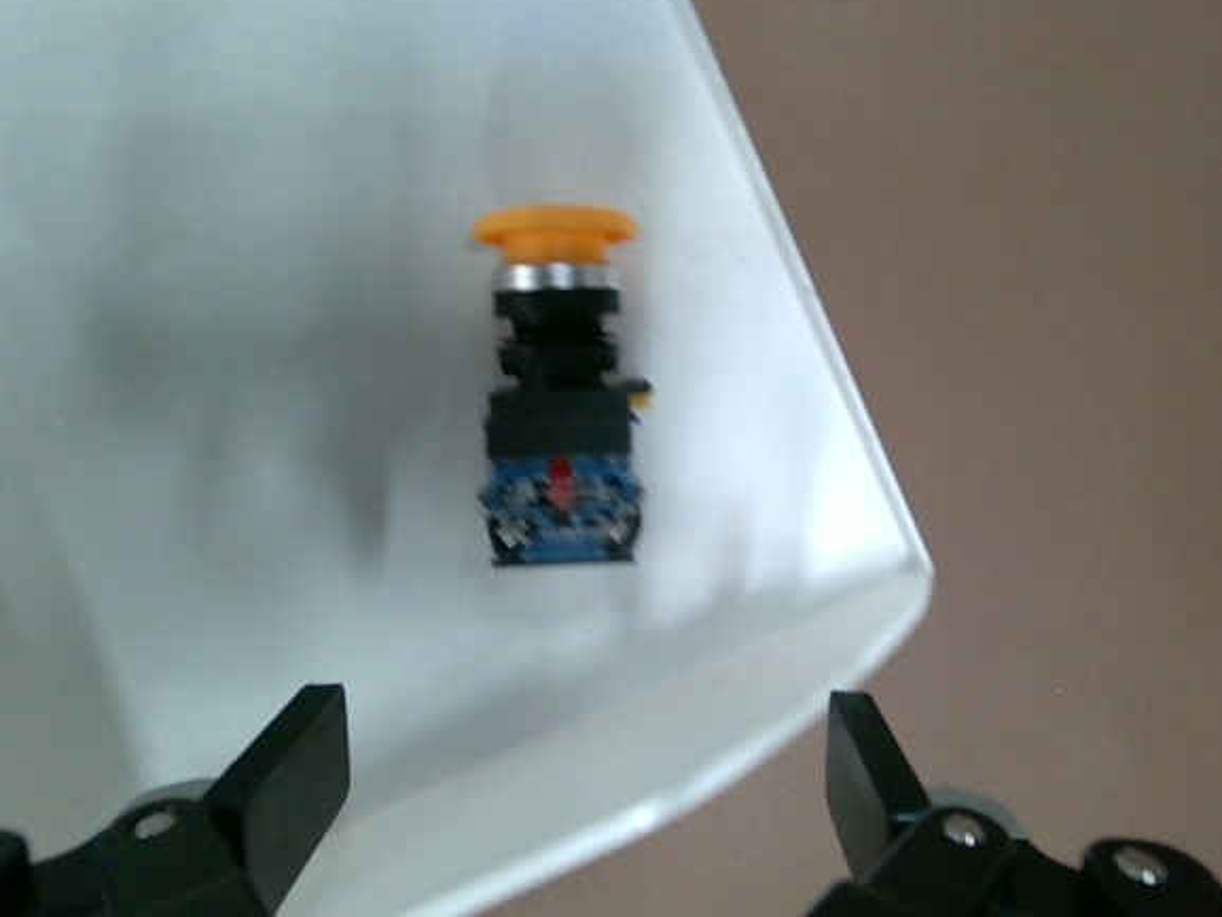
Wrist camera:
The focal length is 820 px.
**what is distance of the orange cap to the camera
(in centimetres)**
Around 18.5 centimeters.

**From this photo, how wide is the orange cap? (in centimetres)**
About 1.3 centimeters, judging by the image.

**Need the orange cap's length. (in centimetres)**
About 3.6 centimeters.

